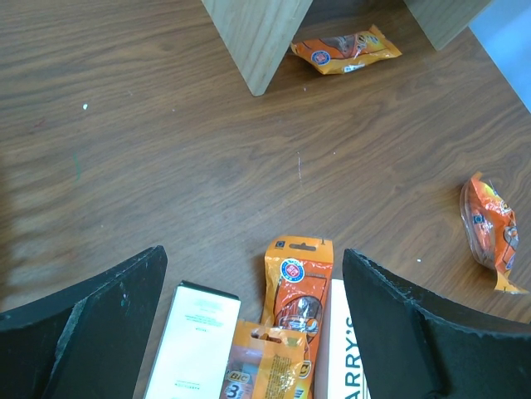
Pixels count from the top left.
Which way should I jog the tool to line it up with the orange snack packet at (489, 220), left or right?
From what I can see, right.
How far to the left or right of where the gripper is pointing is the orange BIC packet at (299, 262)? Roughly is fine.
From here, 4 centimetres to the right.
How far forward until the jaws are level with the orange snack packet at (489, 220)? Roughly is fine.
It's 19 centimetres.
